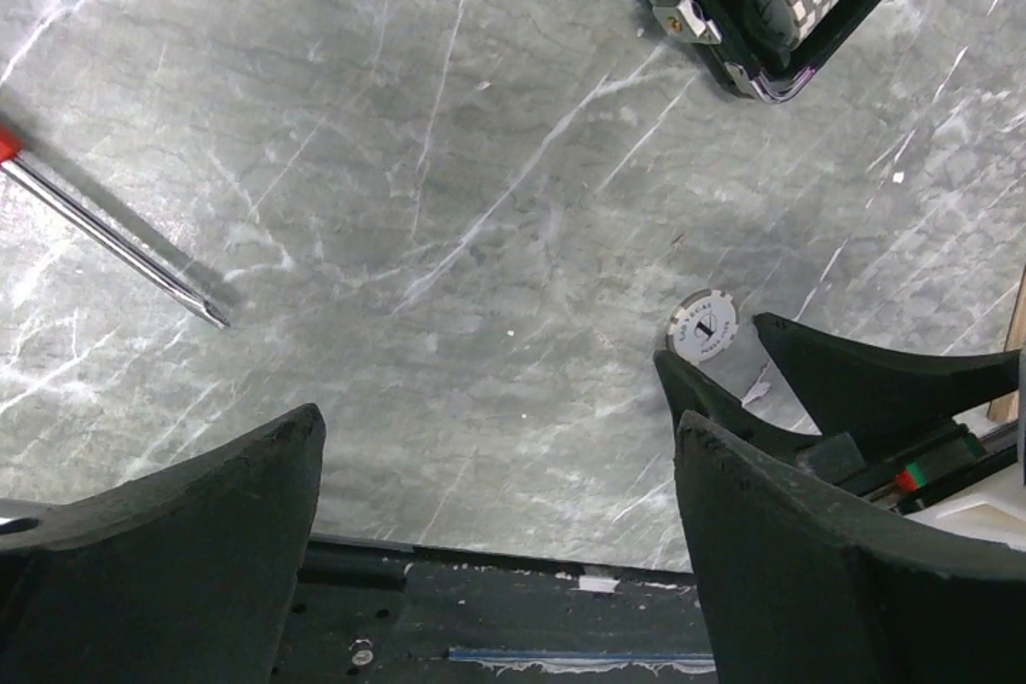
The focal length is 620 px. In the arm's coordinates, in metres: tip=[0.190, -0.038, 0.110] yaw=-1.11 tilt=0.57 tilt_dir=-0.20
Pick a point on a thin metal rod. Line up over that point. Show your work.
Thin metal rod: at (20, 171)
Going straight down, the gripper lands at: (409, 280)
Offset right in the picture ~ -0.110 m
Offset up in the picture ~ 0.049 m
Picture right, in the arm's axes = (cos(yaw), sin(yaw)) = (cos(-1.11), sin(-1.11)) = (0.445, -0.896)
Picture up, in the arm's axes = (-sin(yaw), cos(yaw)) = (0.896, 0.445)
Move = offset right * picture right + offset up * picture up = -0.110 * (0.445, -0.896) + 0.049 * (0.896, 0.445) = (-0.005, 0.120) m
New position = tip + move = (0.190, -0.038) + (-0.005, 0.120) = (0.185, 0.082) m
Distance to move = sqrt((-0.005)**2 + 0.120**2) = 0.120 m
Lined up before the move (within 0.02 m)? 0.120 >= 0.02, so no
